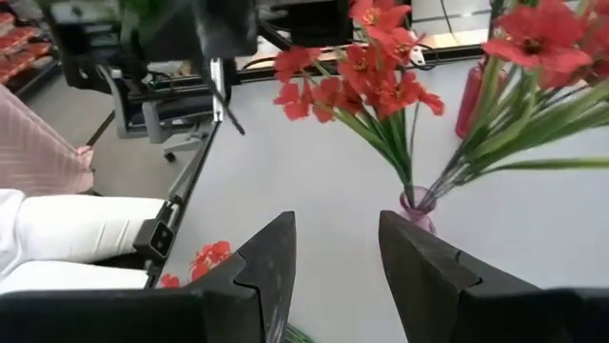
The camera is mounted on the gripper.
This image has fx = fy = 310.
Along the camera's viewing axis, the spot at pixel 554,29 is 17.5 cm out.
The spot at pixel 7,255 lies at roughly 64.3 cm from the camera.
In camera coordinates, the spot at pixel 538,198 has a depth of 42.6 cm.
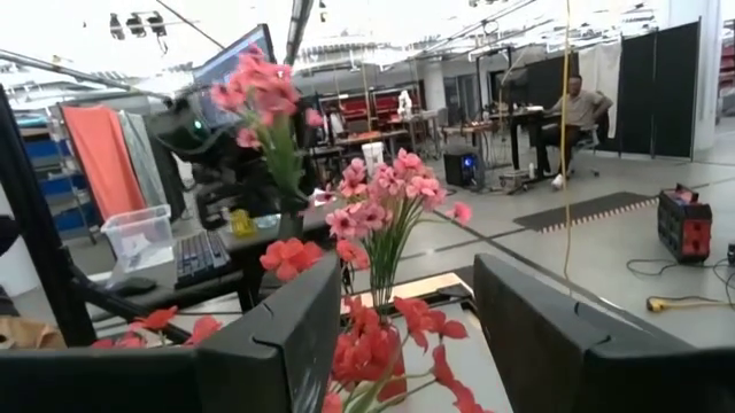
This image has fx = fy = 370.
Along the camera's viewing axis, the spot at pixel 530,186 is 527.2 cm out.
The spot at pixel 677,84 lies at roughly 487.3 cm from the camera.
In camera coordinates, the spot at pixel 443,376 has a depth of 23.0 cm.
